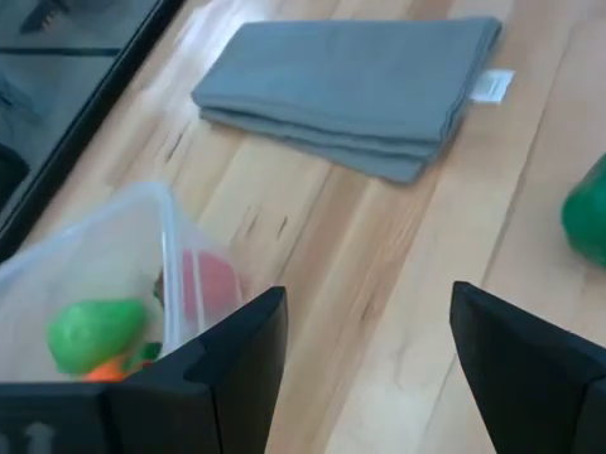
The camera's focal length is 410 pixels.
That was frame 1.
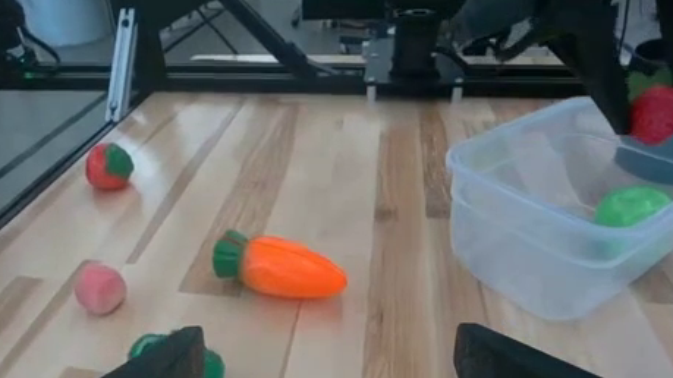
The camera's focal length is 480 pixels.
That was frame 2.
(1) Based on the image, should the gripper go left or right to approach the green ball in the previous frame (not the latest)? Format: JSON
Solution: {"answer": "left"}
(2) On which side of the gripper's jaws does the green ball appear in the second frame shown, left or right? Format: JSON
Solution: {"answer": "right"}
